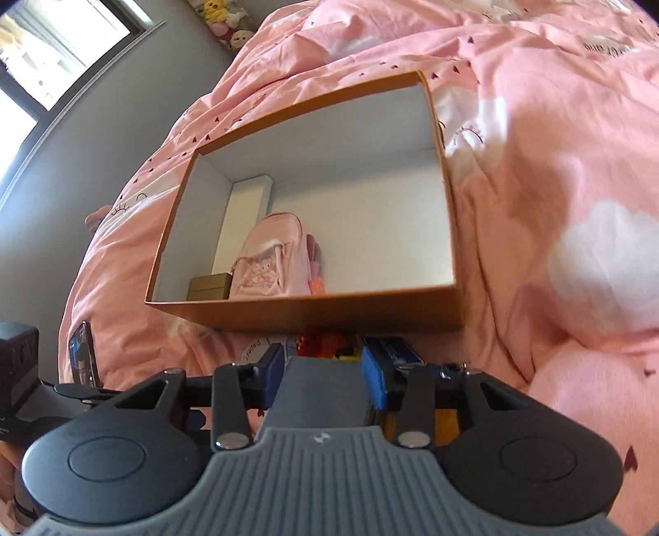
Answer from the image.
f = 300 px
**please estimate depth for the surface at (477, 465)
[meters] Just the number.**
0.047

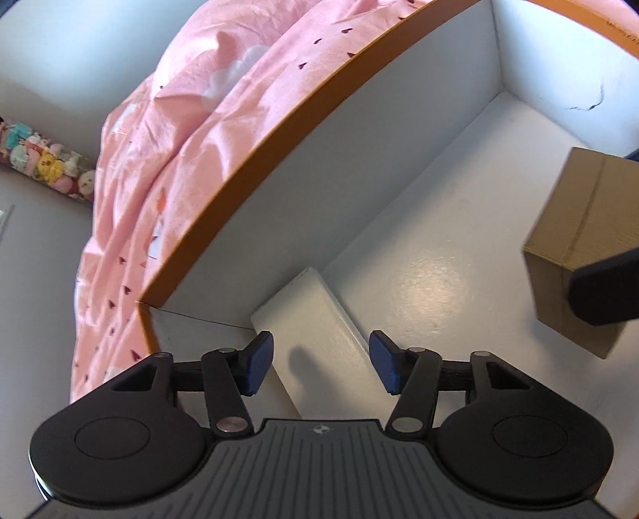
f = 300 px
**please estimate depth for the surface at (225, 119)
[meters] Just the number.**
0.323

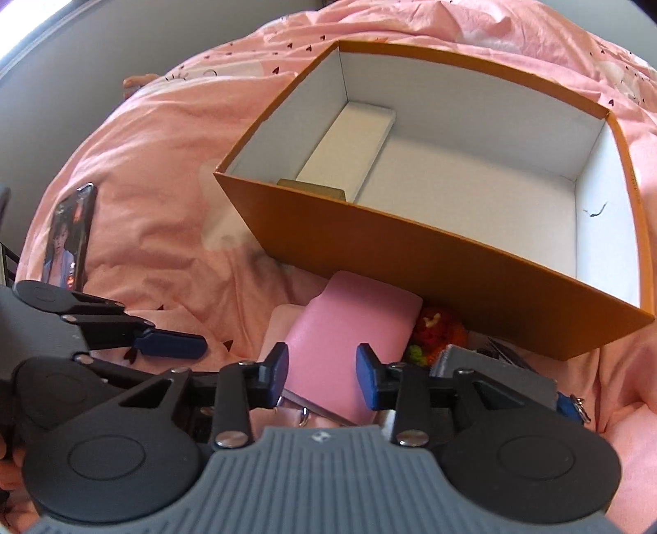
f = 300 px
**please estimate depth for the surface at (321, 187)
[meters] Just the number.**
0.238

